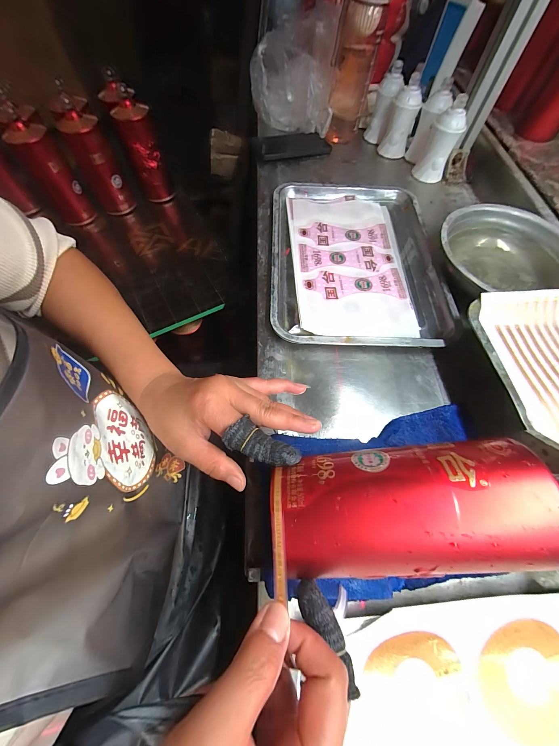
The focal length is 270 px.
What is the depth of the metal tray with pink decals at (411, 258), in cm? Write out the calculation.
Edges: (269, 313), (458, 313)
Physical span ≈ 29.4 cm
Apparent span = 458 − 269 = 189 px
Depth = focal length × physical span ÷ apparent span = 270 × 29.4 ÷ 189 = 42.0 cm
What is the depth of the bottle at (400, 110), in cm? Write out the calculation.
Edges: (418, 70), (386, 159)
Physical span ≈ 19.0 cm
Apparent span = √((418 − 386)² + (159 − 70)²) = 95 px
Depth = focal length × physical span ÷ apparent span = 270 × 19.0 ÷ 95 = 54.0 cm
